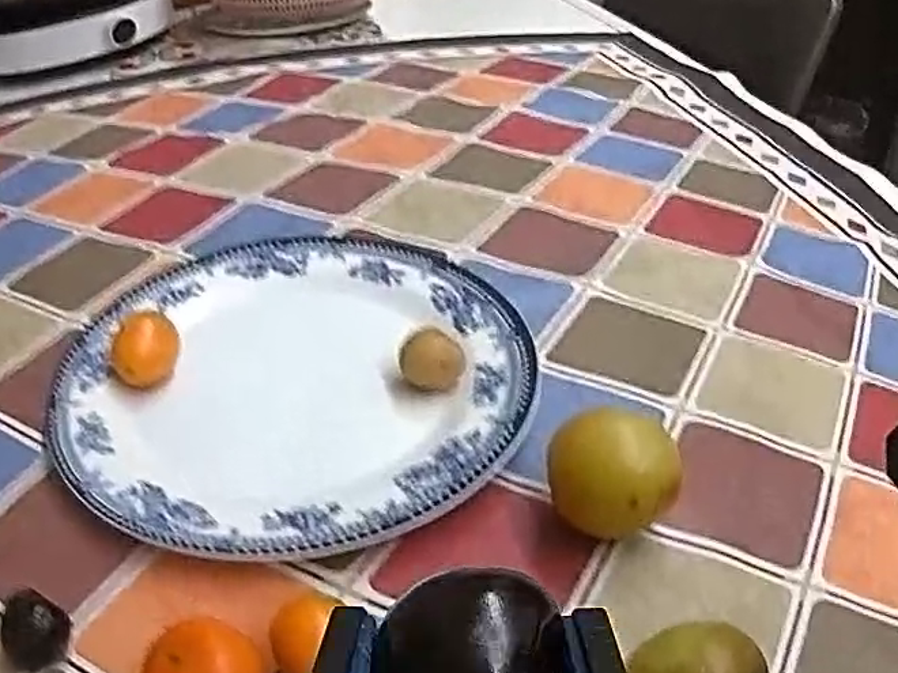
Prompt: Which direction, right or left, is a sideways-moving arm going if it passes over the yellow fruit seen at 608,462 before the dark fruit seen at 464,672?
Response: Left

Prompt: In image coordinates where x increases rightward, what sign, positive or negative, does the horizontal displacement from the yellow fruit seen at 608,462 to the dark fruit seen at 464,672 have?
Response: Negative

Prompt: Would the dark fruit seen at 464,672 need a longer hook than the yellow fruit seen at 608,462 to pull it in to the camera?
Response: No

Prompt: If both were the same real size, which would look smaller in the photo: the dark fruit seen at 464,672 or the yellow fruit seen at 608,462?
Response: The yellow fruit

